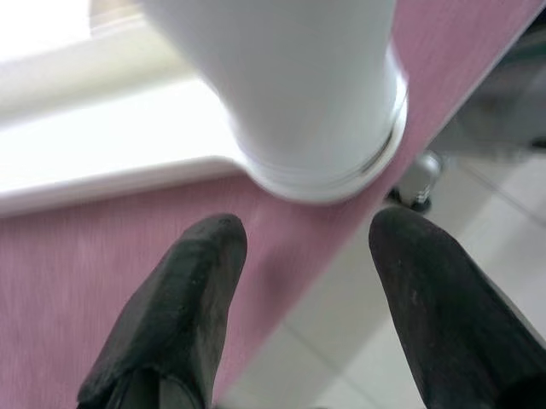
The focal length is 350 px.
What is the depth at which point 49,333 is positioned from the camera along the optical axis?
15.9 centimetres

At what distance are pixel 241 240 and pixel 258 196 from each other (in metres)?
0.037

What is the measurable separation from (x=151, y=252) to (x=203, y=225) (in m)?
0.072

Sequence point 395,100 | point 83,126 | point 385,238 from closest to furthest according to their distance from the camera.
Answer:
point 385,238 → point 395,100 → point 83,126

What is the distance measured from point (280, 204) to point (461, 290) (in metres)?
0.077

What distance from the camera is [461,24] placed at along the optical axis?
128 mm

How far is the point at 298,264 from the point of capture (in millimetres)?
130

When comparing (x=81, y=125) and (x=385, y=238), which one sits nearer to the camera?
(x=385, y=238)

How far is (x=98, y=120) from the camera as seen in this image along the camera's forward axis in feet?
0.491

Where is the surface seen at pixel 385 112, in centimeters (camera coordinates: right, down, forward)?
(3.6, -3.0, 11.7)

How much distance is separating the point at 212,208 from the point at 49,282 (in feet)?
0.298

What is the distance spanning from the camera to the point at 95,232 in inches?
6.08

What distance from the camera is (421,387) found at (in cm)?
6.9

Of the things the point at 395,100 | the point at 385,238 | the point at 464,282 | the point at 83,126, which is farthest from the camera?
the point at 83,126

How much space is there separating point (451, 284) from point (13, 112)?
0.191 metres

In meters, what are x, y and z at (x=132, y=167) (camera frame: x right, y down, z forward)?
(-0.060, -0.014, 0.143)

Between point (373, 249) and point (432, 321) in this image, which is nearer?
point (432, 321)

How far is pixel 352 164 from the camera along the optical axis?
0.394 ft

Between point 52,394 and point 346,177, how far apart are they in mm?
164

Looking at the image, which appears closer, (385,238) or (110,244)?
(385,238)

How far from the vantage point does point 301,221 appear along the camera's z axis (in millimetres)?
128

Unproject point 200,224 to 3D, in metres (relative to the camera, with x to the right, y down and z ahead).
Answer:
(-0.019, 0.006, 0.087)

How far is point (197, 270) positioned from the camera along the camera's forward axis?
65mm
